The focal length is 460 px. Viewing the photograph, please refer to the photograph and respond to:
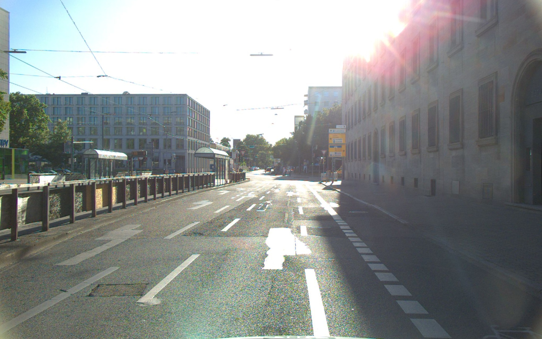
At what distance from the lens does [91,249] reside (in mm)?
8760

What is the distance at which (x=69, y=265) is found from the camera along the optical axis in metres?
7.37

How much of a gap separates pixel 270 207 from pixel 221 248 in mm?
9946

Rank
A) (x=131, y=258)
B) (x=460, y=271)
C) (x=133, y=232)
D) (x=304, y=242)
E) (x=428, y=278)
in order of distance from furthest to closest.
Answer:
(x=133, y=232) > (x=304, y=242) > (x=131, y=258) > (x=460, y=271) > (x=428, y=278)

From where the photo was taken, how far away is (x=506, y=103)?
618 inches

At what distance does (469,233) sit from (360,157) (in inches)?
1533

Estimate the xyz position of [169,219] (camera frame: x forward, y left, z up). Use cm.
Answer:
(1390, 323, -153)

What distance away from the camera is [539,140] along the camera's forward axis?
14.2 m

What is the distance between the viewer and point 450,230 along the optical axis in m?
11.8

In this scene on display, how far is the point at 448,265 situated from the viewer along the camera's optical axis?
7.51 m

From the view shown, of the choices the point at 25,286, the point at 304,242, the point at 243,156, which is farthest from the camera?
the point at 243,156

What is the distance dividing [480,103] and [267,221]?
9895 mm

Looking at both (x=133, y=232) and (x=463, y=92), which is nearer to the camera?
(x=133, y=232)

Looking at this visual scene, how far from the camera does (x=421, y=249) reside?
900 cm

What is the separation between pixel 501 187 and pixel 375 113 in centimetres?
2510

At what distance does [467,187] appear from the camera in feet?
62.9

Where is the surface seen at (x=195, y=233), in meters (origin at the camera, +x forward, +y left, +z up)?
(10.89, 1.91, -1.52)

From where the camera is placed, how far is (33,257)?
796cm

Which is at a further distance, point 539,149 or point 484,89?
point 484,89

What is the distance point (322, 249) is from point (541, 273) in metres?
3.68

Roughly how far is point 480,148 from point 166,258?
14184 millimetres

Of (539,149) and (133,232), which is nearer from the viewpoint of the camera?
(133,232)

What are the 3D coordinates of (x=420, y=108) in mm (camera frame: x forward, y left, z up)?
(26229, -8359, 3167)
